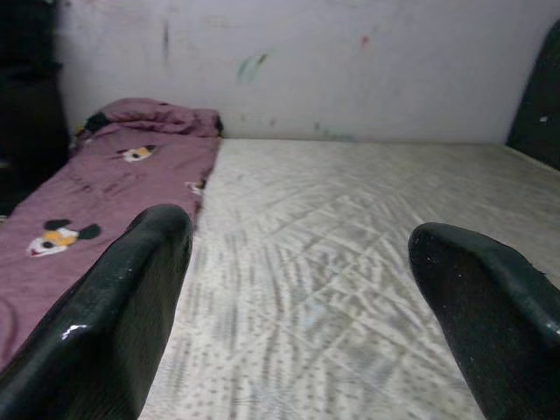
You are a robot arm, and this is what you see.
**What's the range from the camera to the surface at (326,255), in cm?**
The camera is 76.0cm from the surface at (326,255).

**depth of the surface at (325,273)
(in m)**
I'd say 0.704m.

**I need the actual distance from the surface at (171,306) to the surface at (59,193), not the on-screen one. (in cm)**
97.0cm

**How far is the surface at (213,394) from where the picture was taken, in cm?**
It's about 47.3cm away.

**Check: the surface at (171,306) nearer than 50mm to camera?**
no

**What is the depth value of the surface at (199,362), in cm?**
Looks like 51.3cm.

